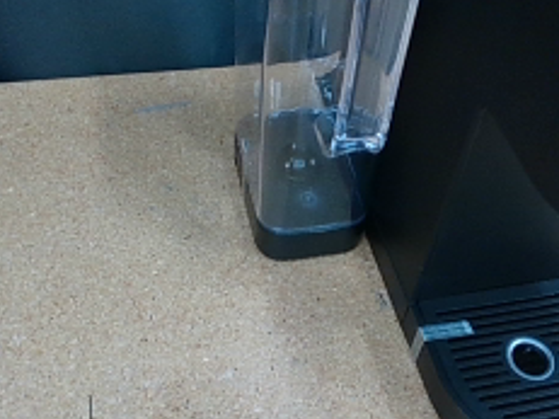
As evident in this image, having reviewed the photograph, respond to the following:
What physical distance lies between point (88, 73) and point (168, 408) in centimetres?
31.3

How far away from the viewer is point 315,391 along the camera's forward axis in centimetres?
44.6

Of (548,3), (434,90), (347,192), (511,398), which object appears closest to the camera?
(548,3)

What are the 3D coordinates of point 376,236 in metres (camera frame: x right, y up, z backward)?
(0.066, -0.018, -0.500)

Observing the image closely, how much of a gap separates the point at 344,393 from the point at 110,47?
34.3 centimetres

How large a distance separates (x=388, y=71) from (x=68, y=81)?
356 millimetres

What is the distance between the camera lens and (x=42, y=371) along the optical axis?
1.457ft

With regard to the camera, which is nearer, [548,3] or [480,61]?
[548,3]

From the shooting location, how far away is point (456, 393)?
41.9cm

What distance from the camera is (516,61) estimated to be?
297mm

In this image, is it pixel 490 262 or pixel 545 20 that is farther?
pixel 490 262

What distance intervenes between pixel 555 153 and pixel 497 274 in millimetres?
185

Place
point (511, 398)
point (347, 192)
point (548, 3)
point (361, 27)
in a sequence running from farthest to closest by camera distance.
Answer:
point (347, 192)
point (511, 398)
point (361, 27)
point (548, 3)

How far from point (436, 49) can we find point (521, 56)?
0.257 feet

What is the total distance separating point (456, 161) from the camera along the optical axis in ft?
1.209

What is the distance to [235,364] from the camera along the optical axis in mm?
455

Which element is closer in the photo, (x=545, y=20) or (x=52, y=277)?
(x=545, y=20)

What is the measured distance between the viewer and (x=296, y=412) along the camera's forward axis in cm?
43.6

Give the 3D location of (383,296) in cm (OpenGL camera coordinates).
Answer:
(7.0, -5.9, -49.5)

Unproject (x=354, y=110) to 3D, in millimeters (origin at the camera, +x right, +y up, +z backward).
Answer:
(36, 48, -354)

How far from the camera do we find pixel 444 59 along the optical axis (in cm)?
36.1

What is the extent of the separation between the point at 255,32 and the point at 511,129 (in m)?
0.161

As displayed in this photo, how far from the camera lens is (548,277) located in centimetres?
46.9
